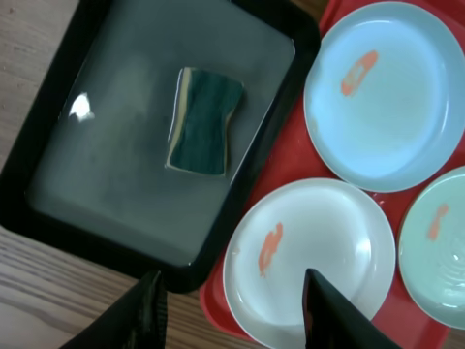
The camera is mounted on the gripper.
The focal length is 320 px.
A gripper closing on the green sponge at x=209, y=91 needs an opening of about 2 inches.
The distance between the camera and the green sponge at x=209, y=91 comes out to 11 inches.
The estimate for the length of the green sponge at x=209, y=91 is 3 inches.
